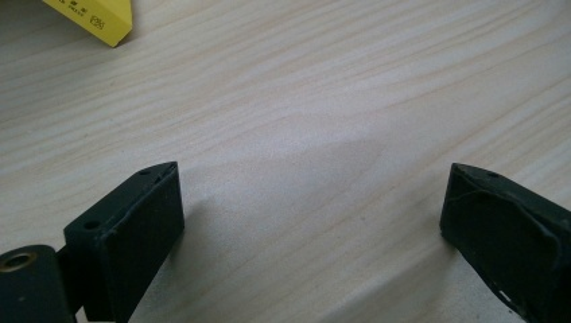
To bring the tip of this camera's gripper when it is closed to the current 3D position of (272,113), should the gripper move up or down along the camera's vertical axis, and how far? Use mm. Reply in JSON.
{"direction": "up", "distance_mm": 27}

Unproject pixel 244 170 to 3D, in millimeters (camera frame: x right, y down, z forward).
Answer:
(-15, 3, 108)

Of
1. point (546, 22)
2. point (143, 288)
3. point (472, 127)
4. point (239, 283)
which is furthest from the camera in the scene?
point (546, 22)

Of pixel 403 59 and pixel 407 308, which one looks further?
pixel 403 59

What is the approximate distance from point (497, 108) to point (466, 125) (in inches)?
0.69

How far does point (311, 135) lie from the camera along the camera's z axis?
0.12 meters

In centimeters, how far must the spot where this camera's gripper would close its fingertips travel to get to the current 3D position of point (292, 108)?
3.1

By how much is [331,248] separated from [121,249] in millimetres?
61

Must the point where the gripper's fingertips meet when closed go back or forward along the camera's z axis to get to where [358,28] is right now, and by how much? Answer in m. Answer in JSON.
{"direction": "forward", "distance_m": 0.029}

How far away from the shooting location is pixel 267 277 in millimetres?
91

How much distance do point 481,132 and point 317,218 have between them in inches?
2.95

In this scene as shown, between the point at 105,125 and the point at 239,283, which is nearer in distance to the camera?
the point at 239,283

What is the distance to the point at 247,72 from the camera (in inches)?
5.12

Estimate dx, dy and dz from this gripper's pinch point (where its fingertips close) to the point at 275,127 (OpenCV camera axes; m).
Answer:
(-0.013, -0.021, 0.003)

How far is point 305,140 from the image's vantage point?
114 mm

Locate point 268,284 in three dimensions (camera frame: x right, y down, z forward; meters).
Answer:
(-0.005, 0.038, 0.090)

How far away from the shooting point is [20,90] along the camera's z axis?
0.13 metres

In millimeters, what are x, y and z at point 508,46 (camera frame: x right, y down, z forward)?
(105, -54, 136)

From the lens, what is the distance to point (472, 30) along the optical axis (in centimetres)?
14.2

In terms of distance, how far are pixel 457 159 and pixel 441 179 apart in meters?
0.01

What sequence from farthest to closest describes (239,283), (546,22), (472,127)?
(546,22) → (472,127) → (239,283)

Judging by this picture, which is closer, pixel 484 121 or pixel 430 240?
pixel 430 240

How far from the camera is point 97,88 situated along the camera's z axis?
0.13 m

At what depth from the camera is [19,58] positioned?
0.14 m

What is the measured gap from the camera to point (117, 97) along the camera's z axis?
0.12m

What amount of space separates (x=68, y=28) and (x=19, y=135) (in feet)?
0.20

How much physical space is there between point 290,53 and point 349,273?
9.8cm
